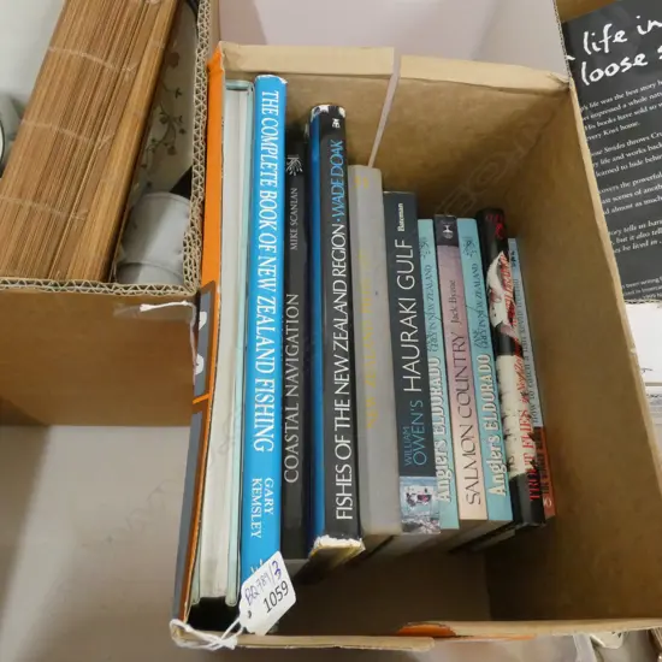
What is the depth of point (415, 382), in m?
0.552
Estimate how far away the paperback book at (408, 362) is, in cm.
56.3
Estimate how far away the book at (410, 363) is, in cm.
56.3
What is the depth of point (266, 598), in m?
0.334
